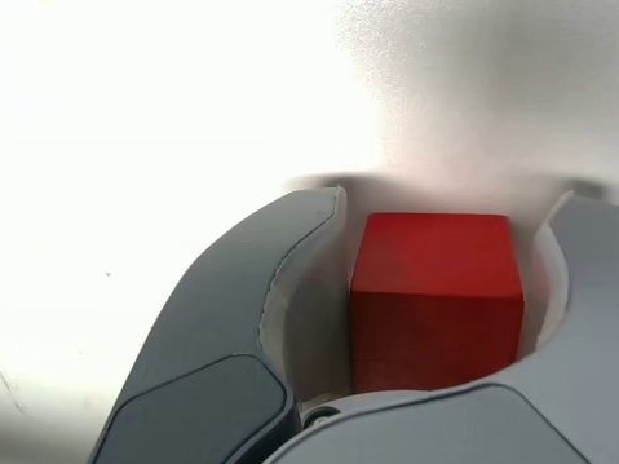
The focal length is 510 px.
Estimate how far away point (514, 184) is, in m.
0.140
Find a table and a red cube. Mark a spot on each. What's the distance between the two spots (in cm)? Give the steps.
Table: at (125, 97), depth ≈ 14.5 cm
Red cube: at (434, 296), depth ≈ 11.3 cm
Difference in the image plane ≈ 9.9 cm
Depth difference = 14.5 - 11.3 = 3.2 cm
Distance = √(difference in the image plane² + depth difference²) = √(9.9² + 3.2²) = 10.4 cm
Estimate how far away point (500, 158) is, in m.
0.136
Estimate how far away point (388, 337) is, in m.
0.121
